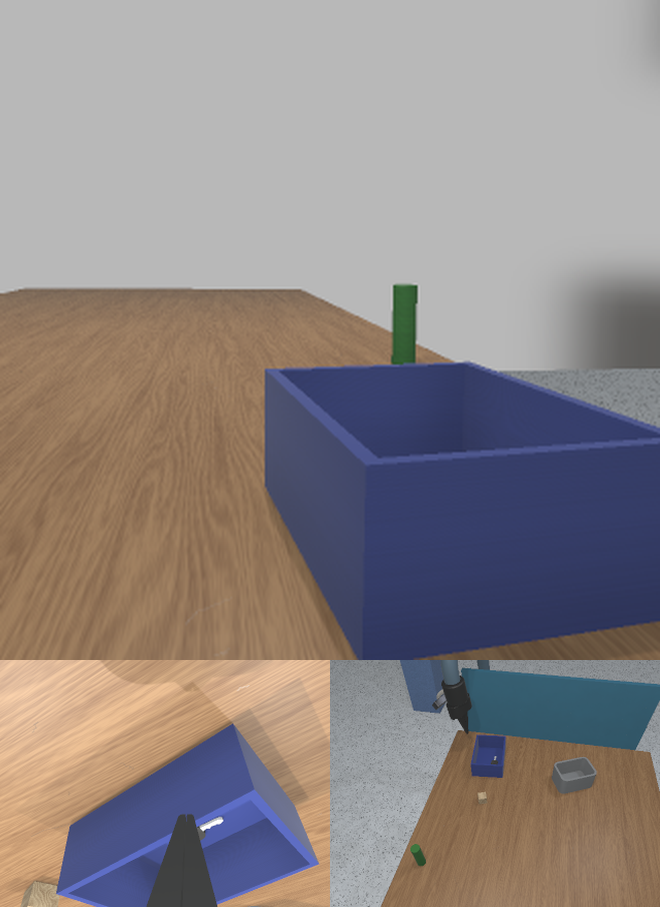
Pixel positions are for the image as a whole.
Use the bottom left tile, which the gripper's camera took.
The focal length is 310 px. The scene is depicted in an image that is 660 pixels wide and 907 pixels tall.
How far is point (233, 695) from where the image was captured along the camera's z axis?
18.5 centimetres

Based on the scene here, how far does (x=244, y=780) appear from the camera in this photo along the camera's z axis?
165mm

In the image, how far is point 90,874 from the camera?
212mm

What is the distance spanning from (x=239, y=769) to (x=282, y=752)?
0.07 m

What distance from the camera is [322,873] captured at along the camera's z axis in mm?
363

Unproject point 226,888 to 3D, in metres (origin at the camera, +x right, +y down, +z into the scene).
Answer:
(0.054, 0.092, 0.257)

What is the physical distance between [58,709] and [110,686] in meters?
0.03

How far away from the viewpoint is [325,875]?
0.37 meters

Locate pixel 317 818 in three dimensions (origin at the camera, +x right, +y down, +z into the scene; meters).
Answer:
(0.148, 0.033, 0.278)

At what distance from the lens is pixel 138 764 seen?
0.22 m

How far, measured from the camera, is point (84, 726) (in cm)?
19.9

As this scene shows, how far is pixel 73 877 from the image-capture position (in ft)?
0.73

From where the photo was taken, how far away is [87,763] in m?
0.22

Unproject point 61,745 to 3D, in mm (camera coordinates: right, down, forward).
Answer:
(-65, -24, 209)
